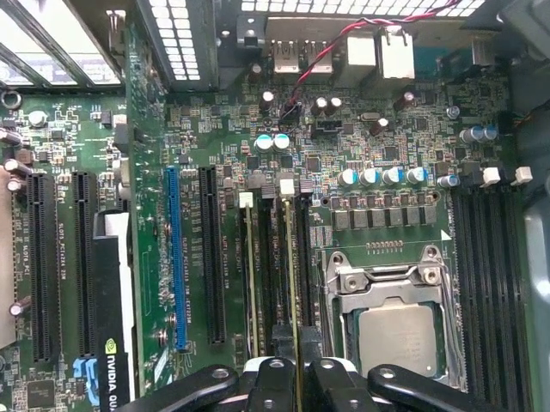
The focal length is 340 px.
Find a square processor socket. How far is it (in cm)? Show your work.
Position in the image: (396, 334)
Edges: (358, 340), (436, 340)
Span in pixels = 436 − 358 = 78 px
Real span ≈ 4.4 cm
Depth = focal length × real span / span in pixels = 340 × 4.4 / 78 = 19.2 cm
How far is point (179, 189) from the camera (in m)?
0.18
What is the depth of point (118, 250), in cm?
10.7
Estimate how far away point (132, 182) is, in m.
0.11
